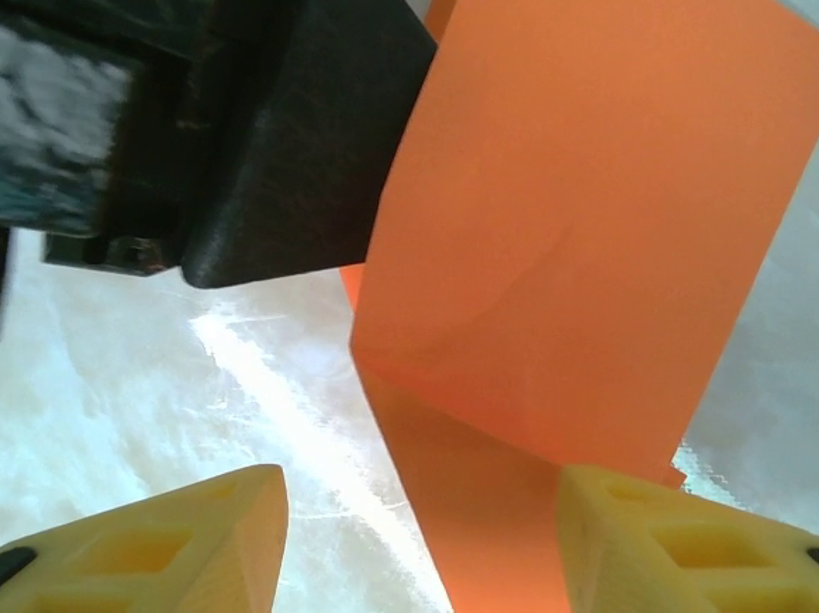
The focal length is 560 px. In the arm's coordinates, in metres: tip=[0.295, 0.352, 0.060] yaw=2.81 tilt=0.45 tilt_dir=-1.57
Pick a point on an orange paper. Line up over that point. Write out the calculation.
Orange paper: pixel (497, 295)
Where the gripper would land: (450, 413)
Gap right in the picture ~ 0.012 m
Gap up in the picture ~ 0.032 m
Picture right, in the arm's axes = (cos(yaw), sin(yaw)) = (cos(2.81), sin(2.81)) = (-0.946, 0.326)
Picture up, in the arm's axes = (-sin(yaw), cos(yaw)) = (-0.326, -0.946)
Move = gap right * picture right + gap up * picture up = 0.012 * (-0.946, 0.326) + 0.032 * (-0.326, -0.946) = (-0.022, -0.026) m
Target = tip + move = (0.295, 0.352) + (-0.022, -0.026) = (0.273, 0.326) m
Length of the move = sqrt((-0.022)**2 + (-0.026)**2) = 0.034 m
Lined up already (within 0.02 m)? 0.034 >= 0.02, so no
